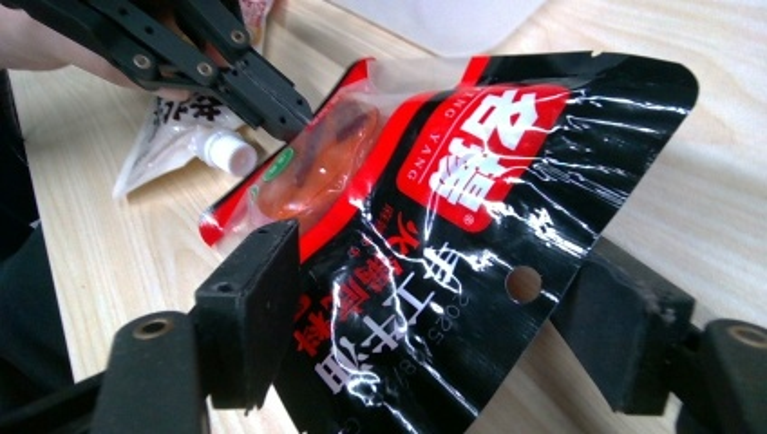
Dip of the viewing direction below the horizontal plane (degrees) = 55°
